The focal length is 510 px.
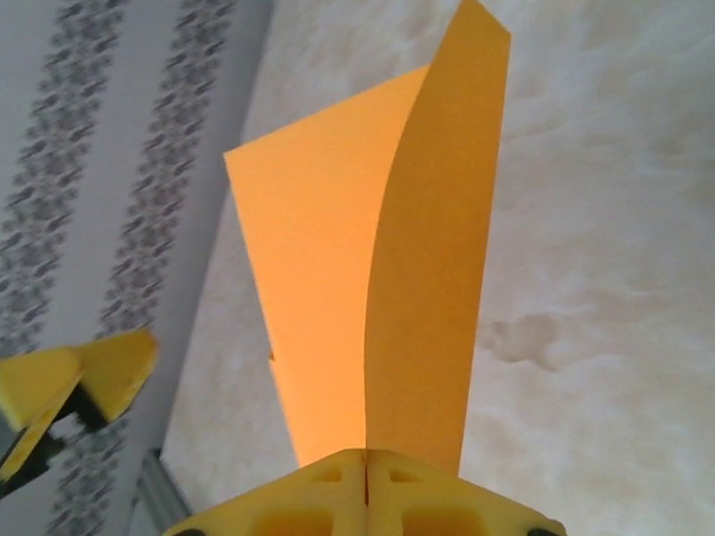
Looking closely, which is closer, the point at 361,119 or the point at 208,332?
the point at 361,119

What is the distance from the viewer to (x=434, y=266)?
11.1cm

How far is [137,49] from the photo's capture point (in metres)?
0.69

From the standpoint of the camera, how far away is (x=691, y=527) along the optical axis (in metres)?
0.18

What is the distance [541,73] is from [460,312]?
0.741ft

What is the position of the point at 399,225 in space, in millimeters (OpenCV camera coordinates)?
(9, -9, 107)

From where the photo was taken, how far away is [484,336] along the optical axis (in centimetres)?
27.8

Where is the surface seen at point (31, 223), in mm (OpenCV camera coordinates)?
(-409, -55, 632)

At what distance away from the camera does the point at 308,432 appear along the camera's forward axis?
12.9 cm

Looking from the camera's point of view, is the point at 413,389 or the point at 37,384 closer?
the point at 413,389

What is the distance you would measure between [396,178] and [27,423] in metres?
0.21

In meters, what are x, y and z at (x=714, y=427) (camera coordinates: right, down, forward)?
(0.132, 0.059, 0.181)

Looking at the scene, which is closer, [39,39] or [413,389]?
[413,389]

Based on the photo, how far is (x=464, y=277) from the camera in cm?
11.6

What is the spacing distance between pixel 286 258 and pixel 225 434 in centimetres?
44.4

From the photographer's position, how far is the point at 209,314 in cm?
63.6

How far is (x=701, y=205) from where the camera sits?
203 millimetres

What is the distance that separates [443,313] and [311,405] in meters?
0.04

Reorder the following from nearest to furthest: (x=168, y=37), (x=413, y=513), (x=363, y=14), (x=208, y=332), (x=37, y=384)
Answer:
(x=413, y=513) → (x=37, y=384) → (x=363, y=14) → (x=208, y=332) → (x=168, y=37)

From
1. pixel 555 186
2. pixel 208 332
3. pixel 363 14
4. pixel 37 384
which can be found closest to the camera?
pixel 37 384

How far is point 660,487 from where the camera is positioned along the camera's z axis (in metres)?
0.19

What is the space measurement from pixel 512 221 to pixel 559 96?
0.233ft

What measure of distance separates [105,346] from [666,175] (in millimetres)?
332
